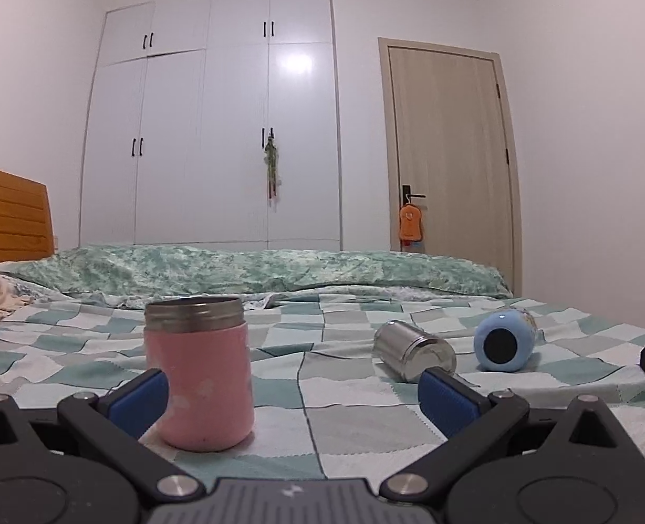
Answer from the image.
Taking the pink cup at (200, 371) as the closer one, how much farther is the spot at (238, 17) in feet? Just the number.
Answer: 6.9
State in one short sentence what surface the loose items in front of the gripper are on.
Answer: They are on a bed covered with a checked sheet.
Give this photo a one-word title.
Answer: Bedroom
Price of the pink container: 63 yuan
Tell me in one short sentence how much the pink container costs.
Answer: The pink container costs 63 yuan.
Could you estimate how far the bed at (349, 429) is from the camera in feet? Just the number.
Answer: 1.0
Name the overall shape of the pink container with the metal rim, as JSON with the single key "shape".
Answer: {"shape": "cylinder"}
